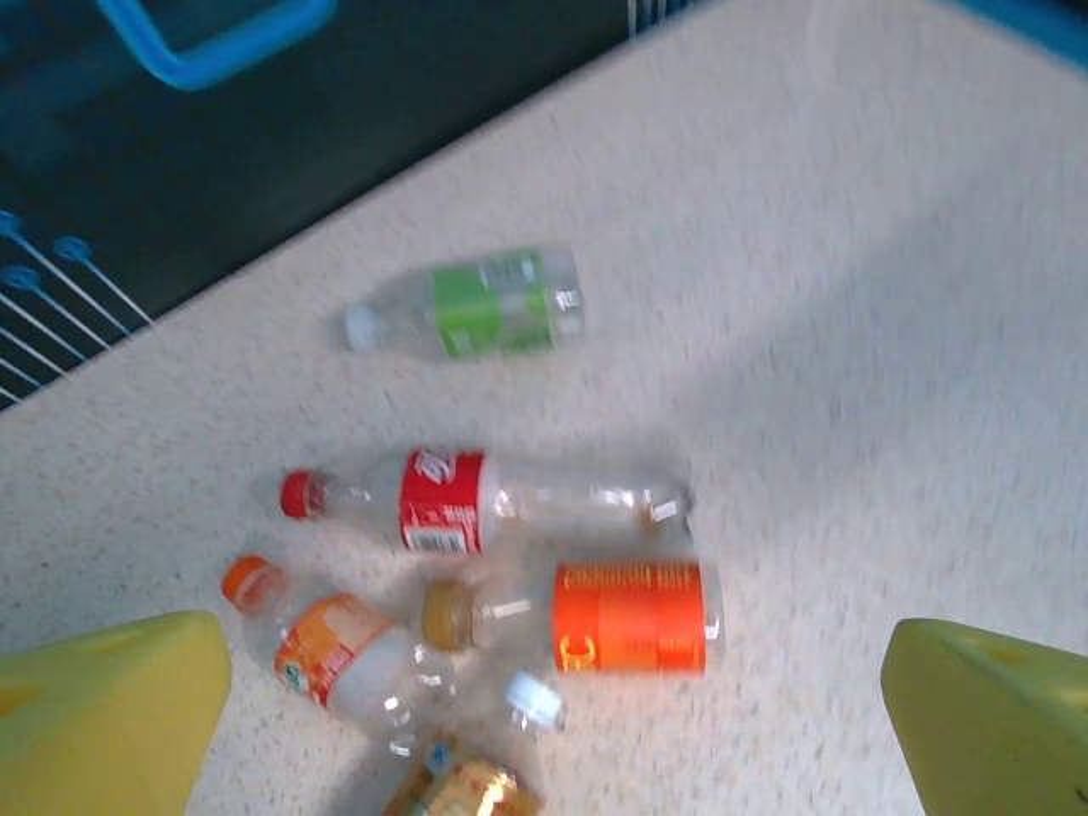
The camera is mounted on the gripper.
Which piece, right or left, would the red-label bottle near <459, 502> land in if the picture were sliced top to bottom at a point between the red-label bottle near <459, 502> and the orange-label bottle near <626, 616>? Left.
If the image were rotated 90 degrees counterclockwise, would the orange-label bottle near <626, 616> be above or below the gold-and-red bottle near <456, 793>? Above.
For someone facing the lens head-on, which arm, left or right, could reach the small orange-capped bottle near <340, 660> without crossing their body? Right.
